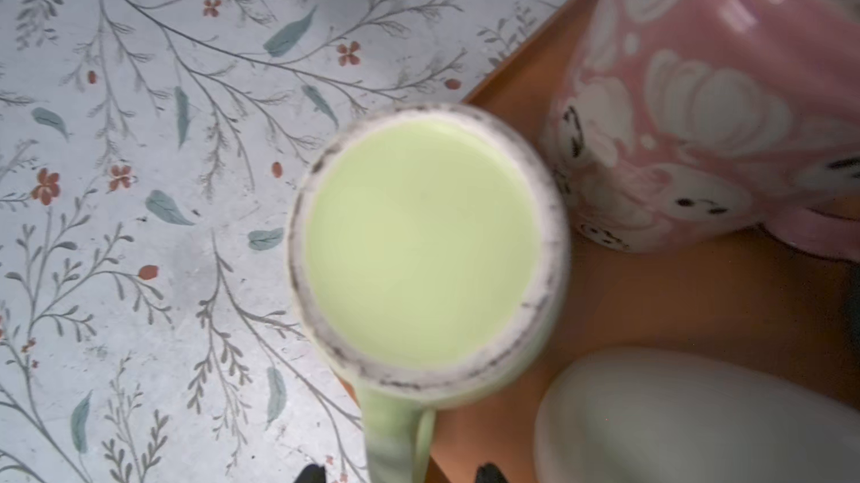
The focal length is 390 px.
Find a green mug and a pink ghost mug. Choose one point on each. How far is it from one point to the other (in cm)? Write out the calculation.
Green mug: pixel (430, 232), depth ≈ 8.0 cm
Pink ghost mug: pixel (766, 81), depth ≈ 6.9 cm
Gap across the image ≈ 6.5 cm
Depth gap = 8.0 − 6.9 = 1.1 cm
Total distance = √(gap across the image² + depth gap²) = √(6.5² + 1.1²) = 6.6 cm
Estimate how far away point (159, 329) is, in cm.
19.8
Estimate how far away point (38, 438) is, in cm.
19.9
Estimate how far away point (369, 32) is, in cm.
20.4
